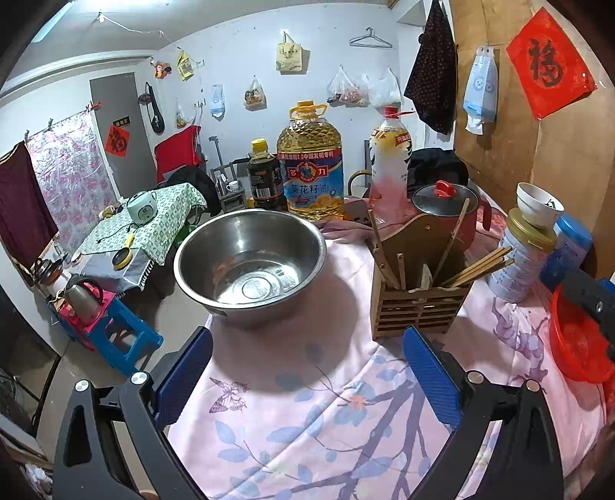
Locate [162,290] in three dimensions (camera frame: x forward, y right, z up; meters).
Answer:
(1.577, -1.140, -0.225)

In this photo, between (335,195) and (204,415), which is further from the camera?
(335,195)

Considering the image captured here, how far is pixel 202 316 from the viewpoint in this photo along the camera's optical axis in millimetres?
1385

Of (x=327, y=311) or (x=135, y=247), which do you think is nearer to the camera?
(x=327, y=311)

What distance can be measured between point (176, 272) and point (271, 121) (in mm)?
2376

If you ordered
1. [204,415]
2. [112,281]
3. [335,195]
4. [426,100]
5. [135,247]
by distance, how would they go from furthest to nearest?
[135,247]
[112,281]
[426,100]
[335,195]
[204,415]

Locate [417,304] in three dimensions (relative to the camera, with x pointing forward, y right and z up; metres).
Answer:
(0.310, 0.155, -0.060)

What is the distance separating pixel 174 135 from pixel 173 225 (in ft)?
4.799

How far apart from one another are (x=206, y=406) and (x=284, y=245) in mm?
355

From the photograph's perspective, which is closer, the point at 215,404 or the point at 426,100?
the point at 215,404

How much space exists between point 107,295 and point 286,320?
44.31 inches

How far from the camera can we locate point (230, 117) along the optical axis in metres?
2.148

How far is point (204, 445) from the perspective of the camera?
24.2 cm

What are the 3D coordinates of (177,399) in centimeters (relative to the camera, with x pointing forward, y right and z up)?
(7.4, -5.4, -5.6)

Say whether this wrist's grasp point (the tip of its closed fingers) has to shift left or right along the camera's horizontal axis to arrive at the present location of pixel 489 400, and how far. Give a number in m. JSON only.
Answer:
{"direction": "right", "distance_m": 0.063}

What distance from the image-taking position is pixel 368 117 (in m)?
2.072

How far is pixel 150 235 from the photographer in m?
1.266

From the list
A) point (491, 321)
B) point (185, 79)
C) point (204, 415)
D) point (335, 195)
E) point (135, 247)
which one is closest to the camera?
point (204, 415)

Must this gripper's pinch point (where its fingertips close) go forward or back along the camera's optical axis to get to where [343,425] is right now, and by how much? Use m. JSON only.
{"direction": "forward", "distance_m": 0.138}

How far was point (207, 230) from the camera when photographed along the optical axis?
46.2cm

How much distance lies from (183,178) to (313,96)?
5.049ft

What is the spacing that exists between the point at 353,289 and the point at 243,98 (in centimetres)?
248.4

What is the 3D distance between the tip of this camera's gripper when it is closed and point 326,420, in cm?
23.8

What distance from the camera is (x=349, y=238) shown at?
58.4 centimetres

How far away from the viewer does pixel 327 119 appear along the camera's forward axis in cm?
213.9

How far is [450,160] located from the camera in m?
0.742

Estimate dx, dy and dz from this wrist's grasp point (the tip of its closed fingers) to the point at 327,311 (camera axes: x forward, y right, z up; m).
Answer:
(0.297, 0.034, -0.056)
